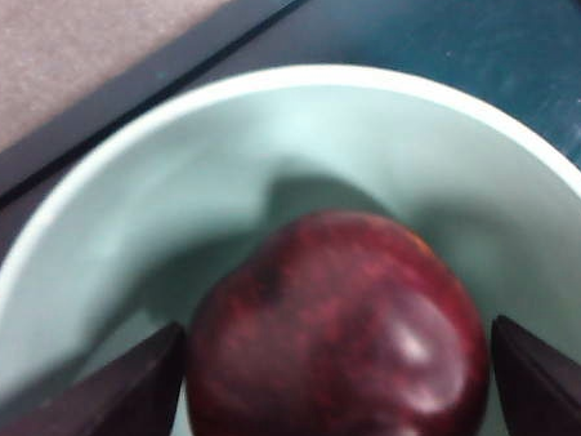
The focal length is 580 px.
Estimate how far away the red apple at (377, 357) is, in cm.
10.3
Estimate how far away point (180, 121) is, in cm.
10.7
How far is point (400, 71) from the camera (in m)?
0.17
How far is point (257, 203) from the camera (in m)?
0.14
